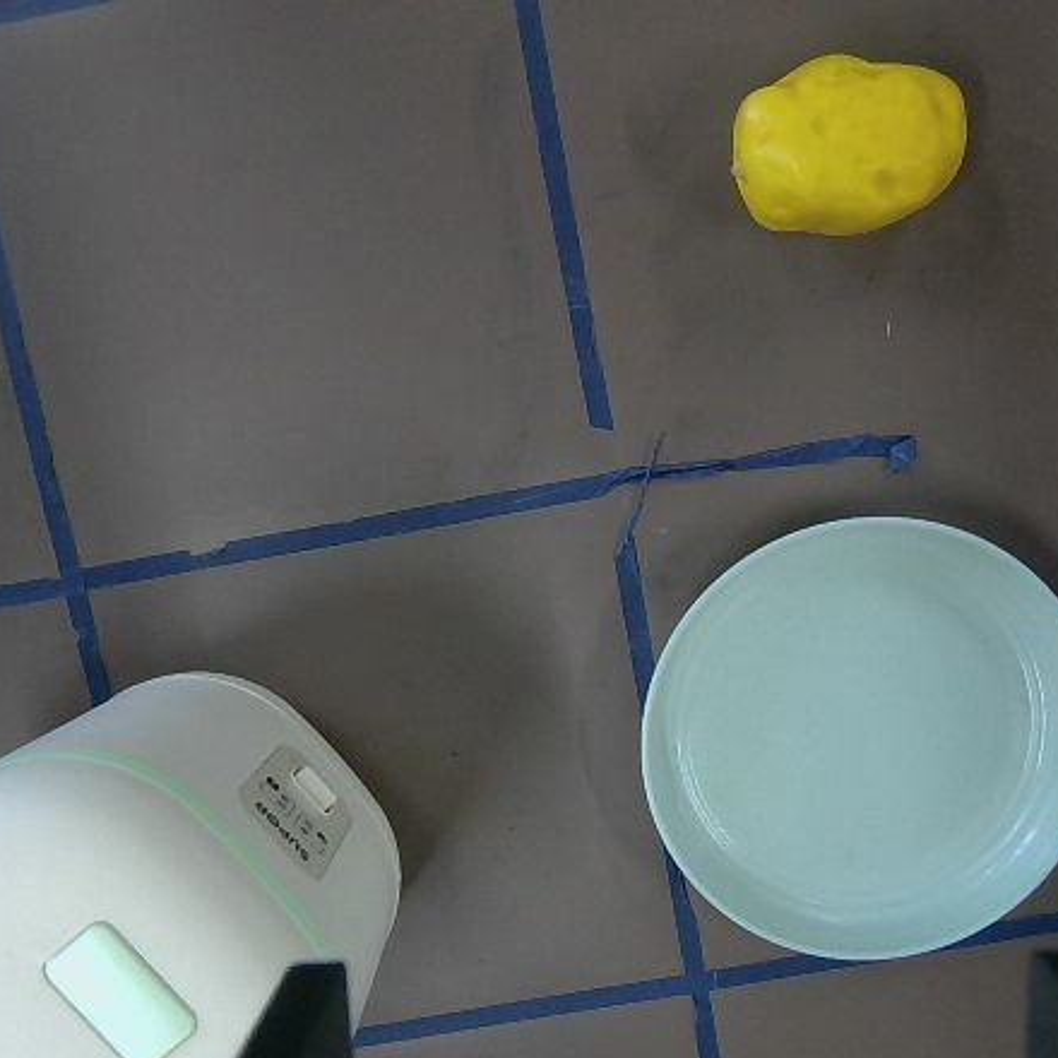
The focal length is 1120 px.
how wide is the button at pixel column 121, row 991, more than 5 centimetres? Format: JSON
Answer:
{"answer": false}
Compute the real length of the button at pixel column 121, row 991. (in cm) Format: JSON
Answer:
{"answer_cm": 4.4}
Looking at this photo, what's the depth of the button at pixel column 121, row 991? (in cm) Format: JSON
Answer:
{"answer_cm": 32.8}
